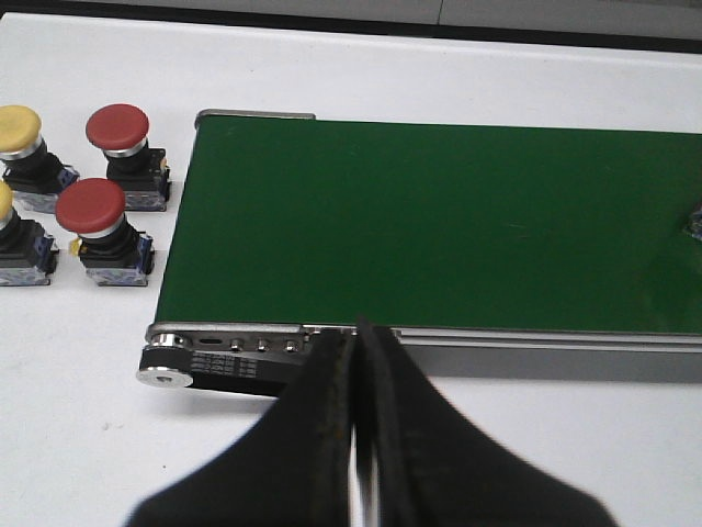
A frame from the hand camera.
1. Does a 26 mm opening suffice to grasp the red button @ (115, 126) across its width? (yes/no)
No.
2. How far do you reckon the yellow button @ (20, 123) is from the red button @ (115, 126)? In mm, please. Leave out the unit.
58
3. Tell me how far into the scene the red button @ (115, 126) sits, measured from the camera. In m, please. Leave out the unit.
0.341
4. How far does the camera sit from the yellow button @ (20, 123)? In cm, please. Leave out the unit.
33.7
